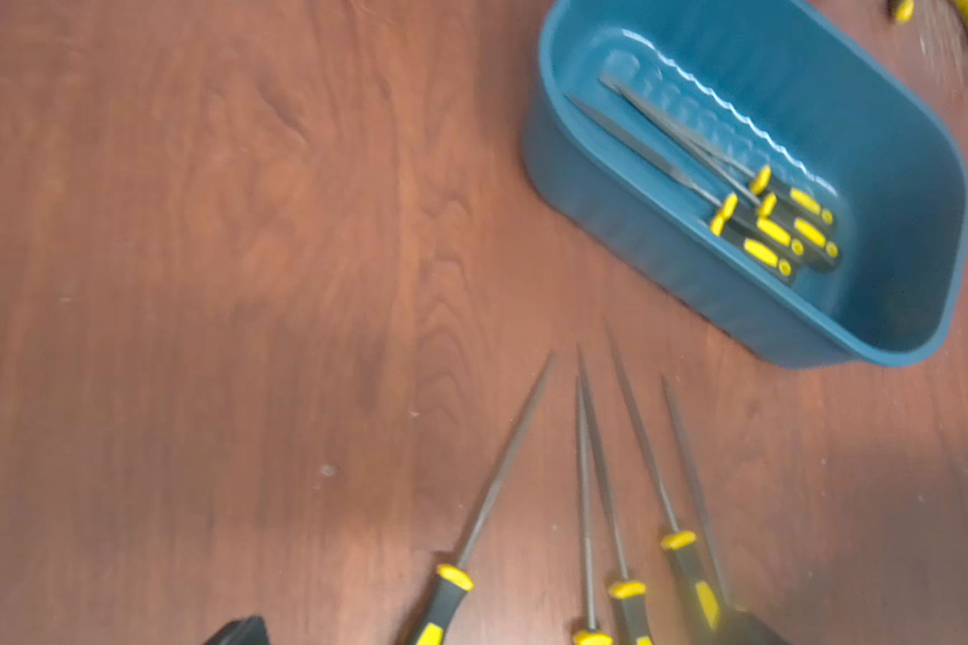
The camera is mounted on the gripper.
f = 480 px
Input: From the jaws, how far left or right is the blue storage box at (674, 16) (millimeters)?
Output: 111 mm to the right or so.
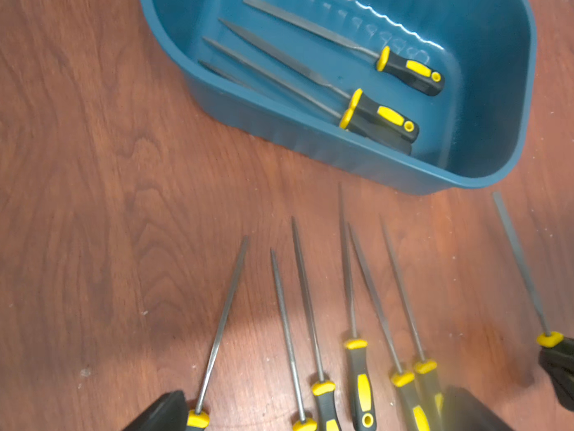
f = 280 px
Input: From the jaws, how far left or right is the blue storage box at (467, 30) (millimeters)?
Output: 127 mm to the right or so.
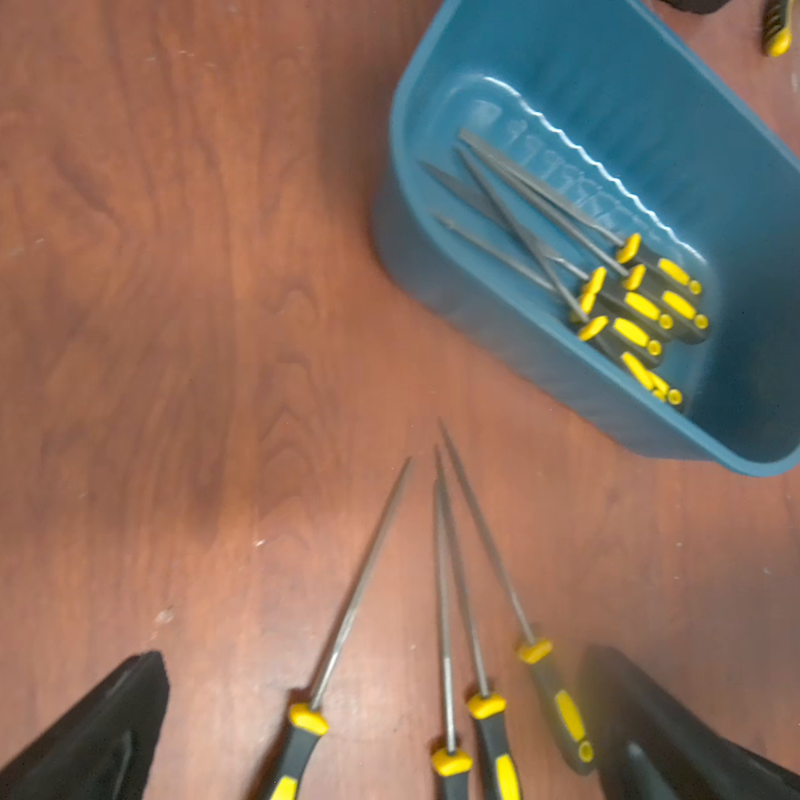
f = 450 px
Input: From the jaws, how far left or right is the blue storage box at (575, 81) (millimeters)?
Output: 108 mm to the right or so.
